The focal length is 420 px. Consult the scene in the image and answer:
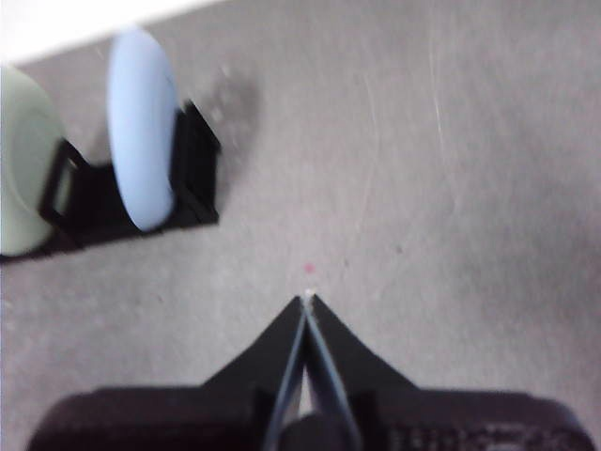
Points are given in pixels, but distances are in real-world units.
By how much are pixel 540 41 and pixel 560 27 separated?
3.1cm

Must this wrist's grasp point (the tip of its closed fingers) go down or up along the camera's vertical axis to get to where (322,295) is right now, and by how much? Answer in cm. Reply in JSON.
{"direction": "down", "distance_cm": 4.2}

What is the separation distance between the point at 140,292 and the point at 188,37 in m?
0.406

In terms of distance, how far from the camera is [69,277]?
0.482 metres

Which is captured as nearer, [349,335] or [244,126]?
[349,335]

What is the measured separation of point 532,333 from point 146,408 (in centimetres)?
35.7

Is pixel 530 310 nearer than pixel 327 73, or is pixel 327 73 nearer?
pixel 530 310

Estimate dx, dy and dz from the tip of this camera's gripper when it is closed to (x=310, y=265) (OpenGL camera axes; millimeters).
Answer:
(2, -15, -285)

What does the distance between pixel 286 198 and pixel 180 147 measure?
0.399 feet

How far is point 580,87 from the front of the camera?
0.437 metres

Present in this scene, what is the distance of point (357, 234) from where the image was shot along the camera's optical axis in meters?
0.422

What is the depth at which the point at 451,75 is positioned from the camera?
0.486m

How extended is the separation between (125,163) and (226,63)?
31.0 centimetres

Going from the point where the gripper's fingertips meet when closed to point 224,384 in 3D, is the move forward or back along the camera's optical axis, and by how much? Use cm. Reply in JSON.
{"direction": "back", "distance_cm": 5.5}

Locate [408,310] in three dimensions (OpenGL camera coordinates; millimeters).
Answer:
(88, -76, -375)

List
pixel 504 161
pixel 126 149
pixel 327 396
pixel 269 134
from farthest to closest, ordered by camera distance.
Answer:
pixel 269 134 → pixel 504 161 → pixel 126 149 → pixel 327 396

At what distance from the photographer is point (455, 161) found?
433mm

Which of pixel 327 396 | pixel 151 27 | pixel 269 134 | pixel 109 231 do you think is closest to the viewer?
pixel 327 396

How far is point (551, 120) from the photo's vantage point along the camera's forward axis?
42.7 centimetres

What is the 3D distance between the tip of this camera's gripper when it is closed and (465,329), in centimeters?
26.6

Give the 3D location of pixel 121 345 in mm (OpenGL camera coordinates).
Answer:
(-186, -121, -425)

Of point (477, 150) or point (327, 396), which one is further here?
point (477, 150)

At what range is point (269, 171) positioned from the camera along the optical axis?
486 mm

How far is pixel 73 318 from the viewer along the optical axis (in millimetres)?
453

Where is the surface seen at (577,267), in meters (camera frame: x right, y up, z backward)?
(0.226, -0.036, -0.357)

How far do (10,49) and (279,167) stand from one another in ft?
1.886

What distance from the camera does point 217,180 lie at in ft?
1.635
